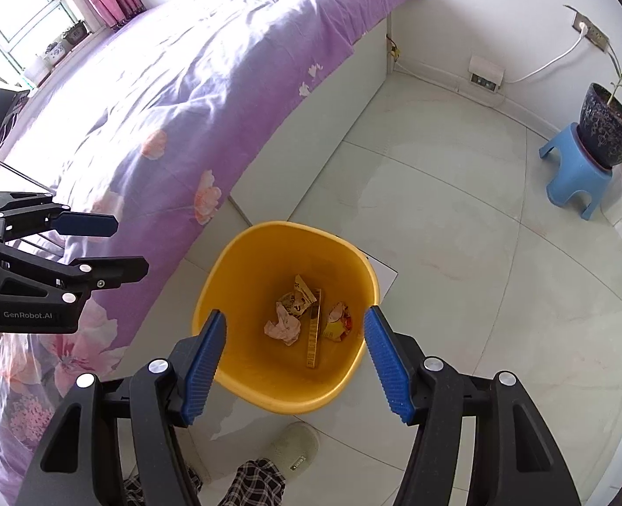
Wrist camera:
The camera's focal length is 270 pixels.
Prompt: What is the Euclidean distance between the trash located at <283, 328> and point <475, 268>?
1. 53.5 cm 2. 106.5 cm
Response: 1

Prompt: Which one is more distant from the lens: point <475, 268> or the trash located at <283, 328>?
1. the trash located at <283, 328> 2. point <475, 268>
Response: 2

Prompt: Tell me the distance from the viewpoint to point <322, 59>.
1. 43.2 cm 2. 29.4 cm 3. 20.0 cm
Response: 1

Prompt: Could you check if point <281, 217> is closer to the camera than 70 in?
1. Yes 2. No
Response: 1

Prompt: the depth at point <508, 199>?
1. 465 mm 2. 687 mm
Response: 2

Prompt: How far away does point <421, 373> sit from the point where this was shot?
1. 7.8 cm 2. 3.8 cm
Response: 1

